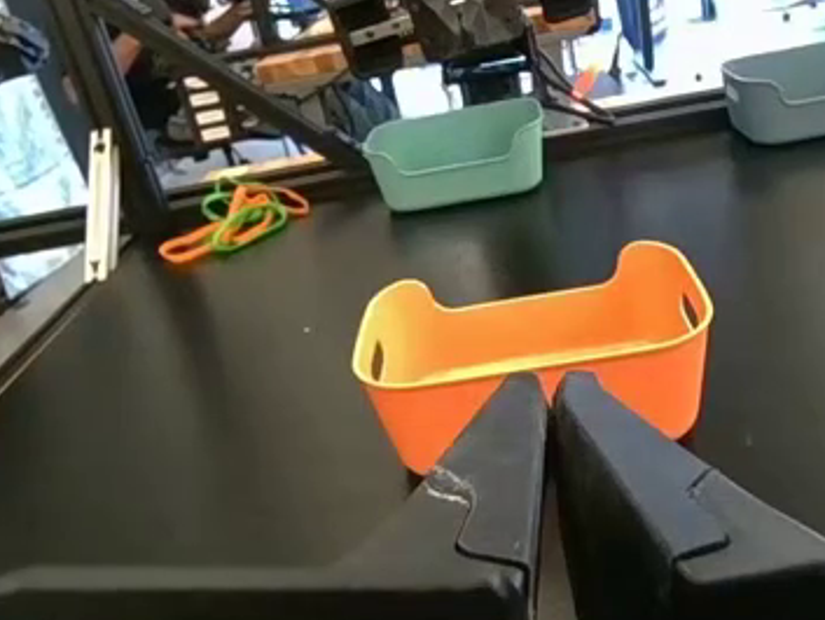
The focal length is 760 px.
What is the separation between the fingertips and the orange basket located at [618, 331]? Use inches. Roughly is fine. Digits only. -> 11
